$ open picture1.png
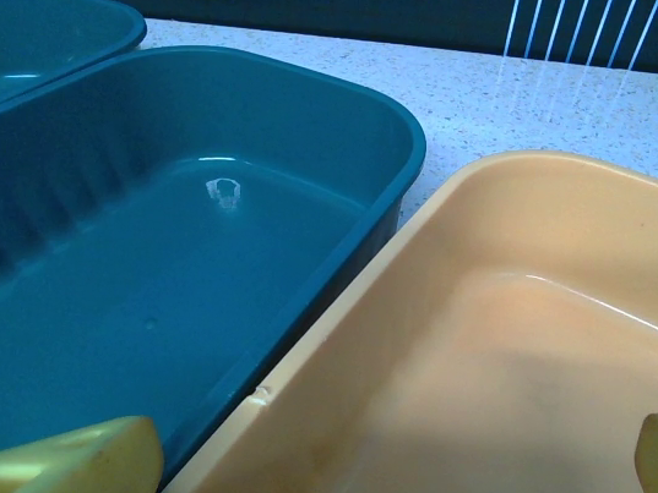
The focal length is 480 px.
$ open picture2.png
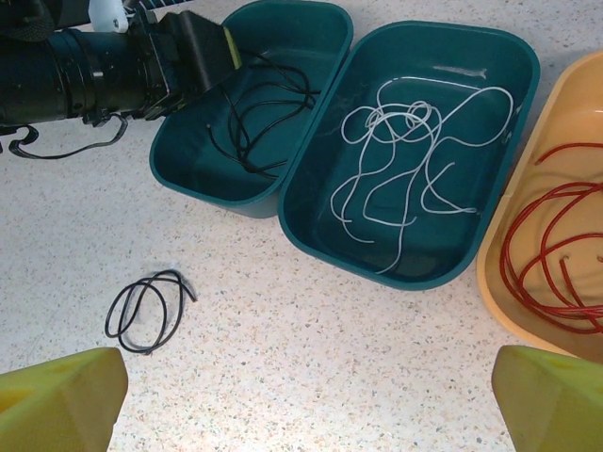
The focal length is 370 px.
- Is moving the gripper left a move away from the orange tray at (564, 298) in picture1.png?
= yep
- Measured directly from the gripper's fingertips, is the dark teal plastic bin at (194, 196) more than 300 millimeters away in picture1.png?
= nope
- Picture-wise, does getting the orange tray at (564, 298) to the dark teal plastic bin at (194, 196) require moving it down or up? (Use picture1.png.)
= up
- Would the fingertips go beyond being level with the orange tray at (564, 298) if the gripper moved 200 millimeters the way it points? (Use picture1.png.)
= yep
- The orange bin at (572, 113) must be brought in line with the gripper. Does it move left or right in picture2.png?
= left
